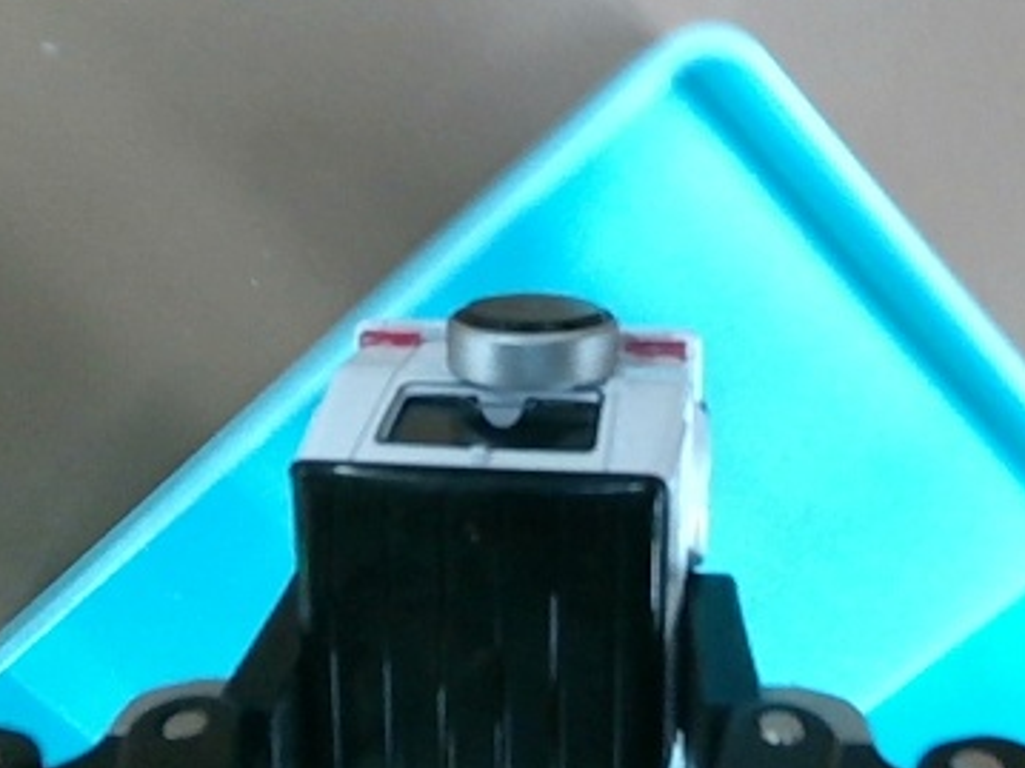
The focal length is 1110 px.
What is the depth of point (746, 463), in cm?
35.6
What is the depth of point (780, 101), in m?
0.241
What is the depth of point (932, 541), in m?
0.366
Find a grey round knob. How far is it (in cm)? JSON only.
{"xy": [535, 344], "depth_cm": 13.6}
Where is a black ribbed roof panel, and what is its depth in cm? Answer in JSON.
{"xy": [495, 643], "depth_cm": 12.6}
